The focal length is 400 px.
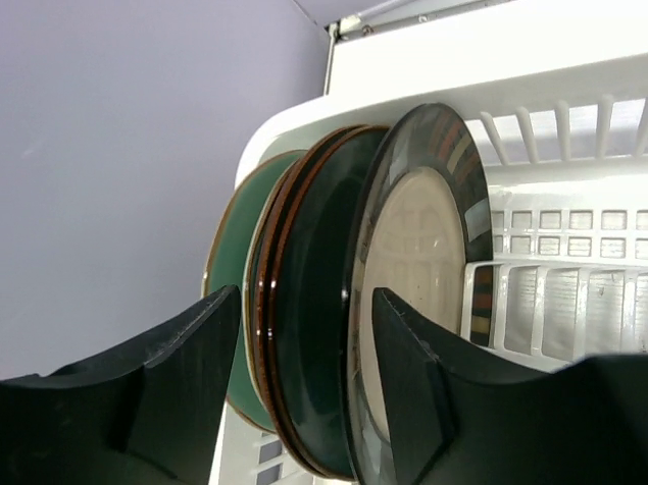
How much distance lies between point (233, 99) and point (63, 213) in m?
0.194

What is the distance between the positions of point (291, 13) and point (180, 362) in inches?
18.37

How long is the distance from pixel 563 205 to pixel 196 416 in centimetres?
30.2

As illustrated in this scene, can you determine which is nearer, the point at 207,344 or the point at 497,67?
the point at 207,344

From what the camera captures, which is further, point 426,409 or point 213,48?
point 213,48

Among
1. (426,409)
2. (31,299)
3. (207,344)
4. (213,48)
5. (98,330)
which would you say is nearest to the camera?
(426,409)

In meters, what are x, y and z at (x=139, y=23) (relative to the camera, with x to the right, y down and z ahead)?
(-0.143, -0.169, 0.306)

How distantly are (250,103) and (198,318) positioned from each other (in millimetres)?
350

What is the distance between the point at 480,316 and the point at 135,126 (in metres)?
0.298

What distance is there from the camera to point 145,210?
0.322 metres

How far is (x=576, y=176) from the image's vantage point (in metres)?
0.295

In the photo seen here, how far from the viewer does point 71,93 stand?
0.886 feet

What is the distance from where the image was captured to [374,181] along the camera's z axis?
0.499 feet

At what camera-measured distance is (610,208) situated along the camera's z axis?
0.283 meters

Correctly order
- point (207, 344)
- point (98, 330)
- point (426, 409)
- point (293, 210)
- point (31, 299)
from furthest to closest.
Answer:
1. point (98, 330)
2. point (31, 299)
3. point (293, 210)
4. point (207, 344)
5. point (426, 409)

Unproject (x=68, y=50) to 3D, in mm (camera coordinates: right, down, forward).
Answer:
(-172, -130, 266)

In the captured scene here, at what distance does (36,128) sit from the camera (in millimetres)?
254

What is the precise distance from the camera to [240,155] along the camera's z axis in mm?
408

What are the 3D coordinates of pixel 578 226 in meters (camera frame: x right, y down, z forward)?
(0.188, -0.012, 0.294)

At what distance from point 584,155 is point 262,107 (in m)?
0.302

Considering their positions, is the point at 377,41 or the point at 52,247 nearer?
the point at 52,247

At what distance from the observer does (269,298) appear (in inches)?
6.91

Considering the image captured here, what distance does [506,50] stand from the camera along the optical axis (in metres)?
0.349
